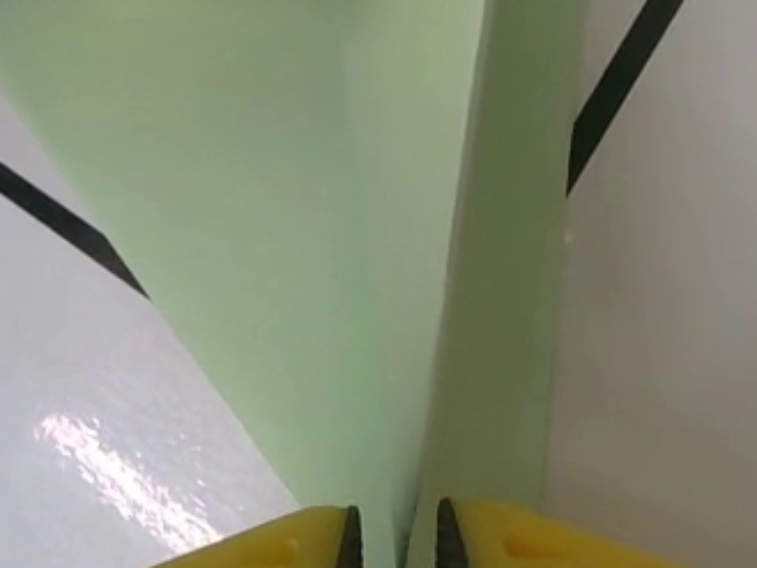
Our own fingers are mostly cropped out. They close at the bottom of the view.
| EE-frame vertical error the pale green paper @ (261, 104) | Up by 0.031 m. |
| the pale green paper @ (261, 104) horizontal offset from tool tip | Left by 0.018 m. |
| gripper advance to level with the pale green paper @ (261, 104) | 0.049 m. |
